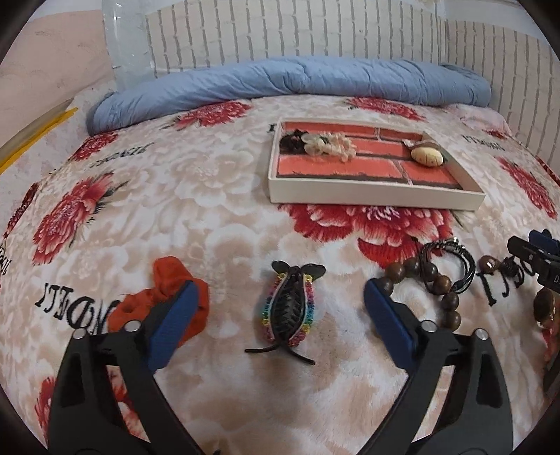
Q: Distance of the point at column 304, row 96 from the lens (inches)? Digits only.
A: 27
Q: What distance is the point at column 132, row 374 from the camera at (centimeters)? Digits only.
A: 4
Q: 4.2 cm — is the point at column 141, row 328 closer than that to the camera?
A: No
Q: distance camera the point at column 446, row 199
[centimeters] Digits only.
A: 23
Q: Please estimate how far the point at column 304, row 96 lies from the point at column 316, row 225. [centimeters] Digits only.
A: 64
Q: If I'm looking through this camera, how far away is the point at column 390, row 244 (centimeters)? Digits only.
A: 21
